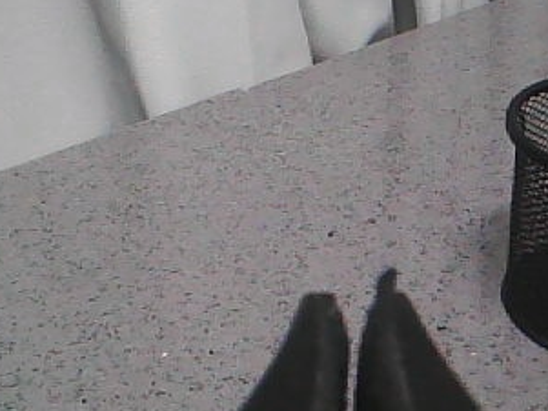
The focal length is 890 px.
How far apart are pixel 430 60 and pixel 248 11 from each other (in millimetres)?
137

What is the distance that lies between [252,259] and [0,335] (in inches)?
4.68

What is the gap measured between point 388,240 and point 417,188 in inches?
1.99

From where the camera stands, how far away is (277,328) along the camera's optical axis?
0.42 m

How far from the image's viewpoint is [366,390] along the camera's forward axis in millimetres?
96

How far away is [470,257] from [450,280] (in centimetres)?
2.2

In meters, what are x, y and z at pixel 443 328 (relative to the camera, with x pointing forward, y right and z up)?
(0.405, 0.076, -0.055)

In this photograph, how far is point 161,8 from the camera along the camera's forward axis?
0.55m

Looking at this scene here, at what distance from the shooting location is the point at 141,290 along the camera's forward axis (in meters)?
0.45

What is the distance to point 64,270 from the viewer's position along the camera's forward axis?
46.3 cm

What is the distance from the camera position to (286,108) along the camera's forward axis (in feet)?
1.91

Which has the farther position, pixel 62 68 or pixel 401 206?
pixel 62 68

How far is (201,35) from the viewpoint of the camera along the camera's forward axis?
57.5 centimetres

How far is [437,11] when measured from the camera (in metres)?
0.70

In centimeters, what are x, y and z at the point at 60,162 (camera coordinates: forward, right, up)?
(54.8, -12.6, 2.6)

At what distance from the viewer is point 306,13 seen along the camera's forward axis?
66.0cm

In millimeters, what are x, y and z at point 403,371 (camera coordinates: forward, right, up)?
(92, 13, -17)

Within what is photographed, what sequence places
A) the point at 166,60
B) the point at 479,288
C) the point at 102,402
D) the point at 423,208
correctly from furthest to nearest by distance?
1. the point at 166,60
2. the point at 423,208
3. the point at 479,288
4. the point at 102,402

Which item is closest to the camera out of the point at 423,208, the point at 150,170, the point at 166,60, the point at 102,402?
the point at 102,402

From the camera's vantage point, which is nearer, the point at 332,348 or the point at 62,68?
the point at 332,348

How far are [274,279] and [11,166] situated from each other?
0.643 feet

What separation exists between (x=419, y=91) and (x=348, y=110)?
0.172 ft

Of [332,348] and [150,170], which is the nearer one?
[332,348]
